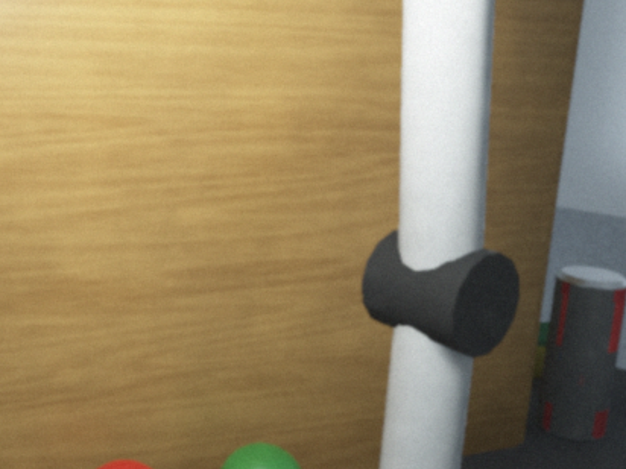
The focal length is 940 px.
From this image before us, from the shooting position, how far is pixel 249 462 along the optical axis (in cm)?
57.9

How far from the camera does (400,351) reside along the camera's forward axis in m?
0.52

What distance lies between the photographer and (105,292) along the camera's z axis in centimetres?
55.6

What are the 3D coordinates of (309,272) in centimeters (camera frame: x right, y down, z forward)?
(-0.3, 2.5, 62.9)

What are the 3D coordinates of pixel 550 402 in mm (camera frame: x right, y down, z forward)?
(188, 135, 788)

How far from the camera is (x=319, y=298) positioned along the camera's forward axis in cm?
63.8

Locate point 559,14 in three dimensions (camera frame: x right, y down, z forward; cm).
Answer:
(17.1, -15.4, 68.7)

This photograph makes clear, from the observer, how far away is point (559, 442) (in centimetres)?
78.4

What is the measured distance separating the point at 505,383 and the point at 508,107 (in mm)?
213

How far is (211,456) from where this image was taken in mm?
623

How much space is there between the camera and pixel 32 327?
0.54 meters

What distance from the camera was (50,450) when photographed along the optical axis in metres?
0.56

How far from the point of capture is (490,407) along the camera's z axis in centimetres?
74.4
